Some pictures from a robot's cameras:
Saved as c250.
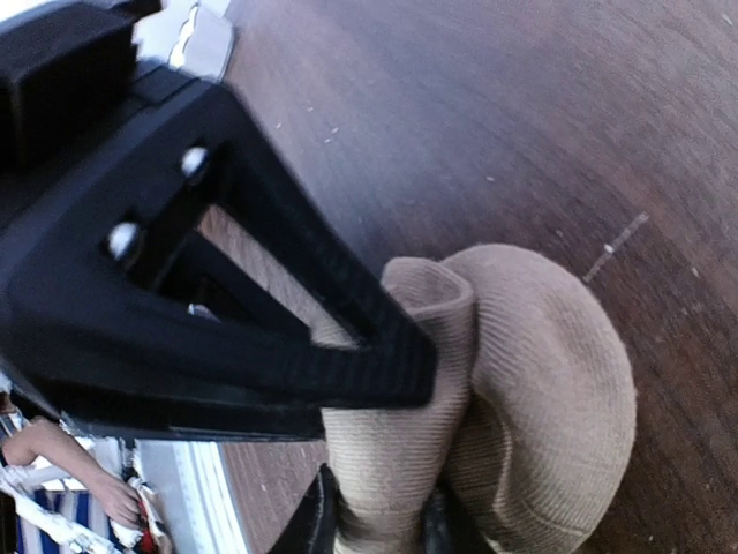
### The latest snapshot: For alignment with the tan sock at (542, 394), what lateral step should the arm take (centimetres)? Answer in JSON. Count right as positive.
{"right_cm": 2.9}

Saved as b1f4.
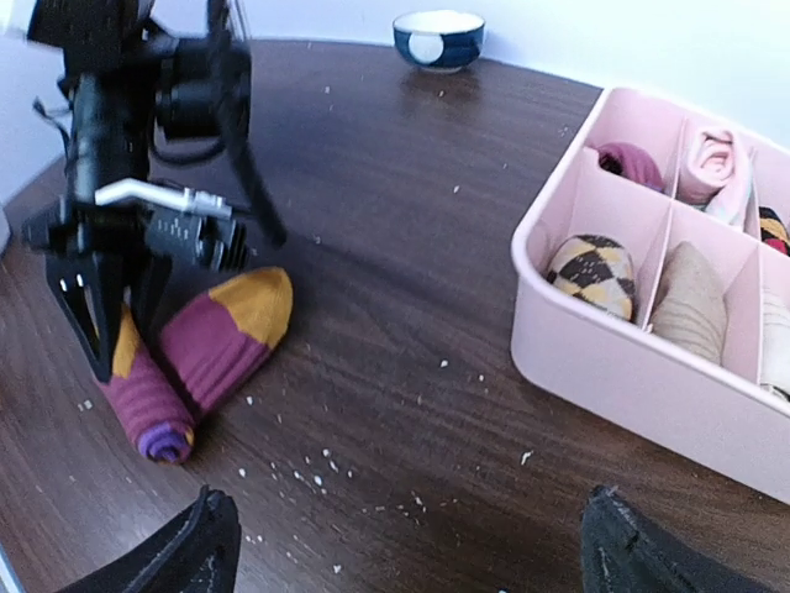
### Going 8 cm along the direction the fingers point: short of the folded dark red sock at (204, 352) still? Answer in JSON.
{"estimate": true}

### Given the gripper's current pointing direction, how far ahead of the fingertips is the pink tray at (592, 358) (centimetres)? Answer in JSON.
{"estimate_cm": 7.3}

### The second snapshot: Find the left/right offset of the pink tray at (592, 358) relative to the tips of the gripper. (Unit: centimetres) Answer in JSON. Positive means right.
{"right_cm": 7.7}

